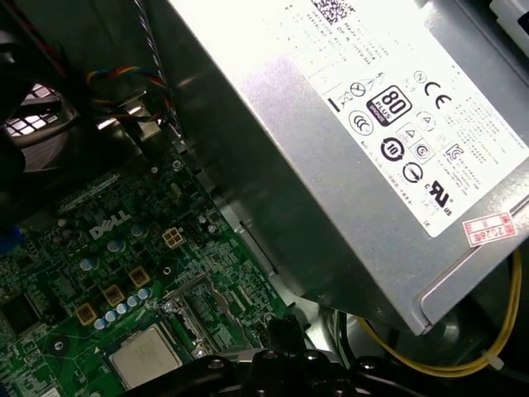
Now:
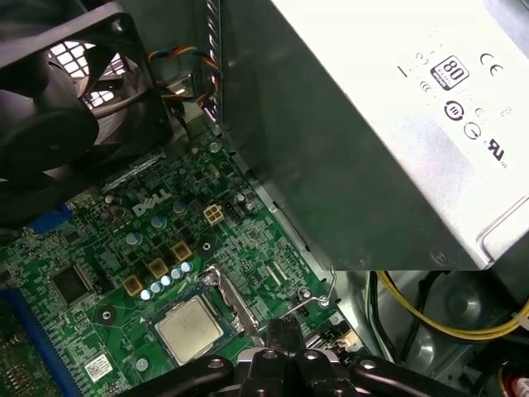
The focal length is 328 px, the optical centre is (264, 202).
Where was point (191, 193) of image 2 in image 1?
[151, 215]
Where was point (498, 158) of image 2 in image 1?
[442, 204]
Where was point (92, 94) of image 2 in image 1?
[28, 119]
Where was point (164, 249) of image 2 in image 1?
[121, 274]
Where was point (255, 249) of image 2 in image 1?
[219, 273]
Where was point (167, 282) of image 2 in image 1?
[123, 310]
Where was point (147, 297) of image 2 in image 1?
[101, 326]
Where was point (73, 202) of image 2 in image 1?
[24, 225]
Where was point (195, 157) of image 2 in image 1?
[156, 176]
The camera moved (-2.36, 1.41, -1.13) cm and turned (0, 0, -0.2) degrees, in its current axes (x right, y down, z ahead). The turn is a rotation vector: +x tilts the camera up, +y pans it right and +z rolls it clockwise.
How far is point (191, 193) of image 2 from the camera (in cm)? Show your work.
Same point in image 1: (151, 215)
Lens distortion: small
Without the rotation = (151, 215) rotated by (0, 0, 0.2) degrees = (151, 215)
Disparity in x = 151 − 191 = -40 px
Pixels from centre = 151 − 264 = -113 px
Depth = (focal length × move right − pixels from centre × move ahead) ÷ disparity = (328 × (-2.36) − (-113) × (-1.13)) ÷ (-40) = (-774.08 − 127.69) ÷ (-40) = -901.77 ÷ (-40) = 22.5 cm
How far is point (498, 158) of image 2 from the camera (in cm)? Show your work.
Same point in image 1: (442, 204)
Lens distortion: small
Without the rotation = (442, 204) rotated by (0, 0, 0.2) degrees = (442, 205)
Disparity in x = 442 − 498 = -56 px
Pixels from centre = 442 − 264 = 178 px
Depth = (focal length × move right − pixels from centre × move ahead) ÷ disparity = (328 × (-2.36) − 178 × (-1.13)) ÷ (-56) = (-774.08 − (-201.14)) ÷ (-56) = -572.94 ÷ (-56) = 10.2 cm
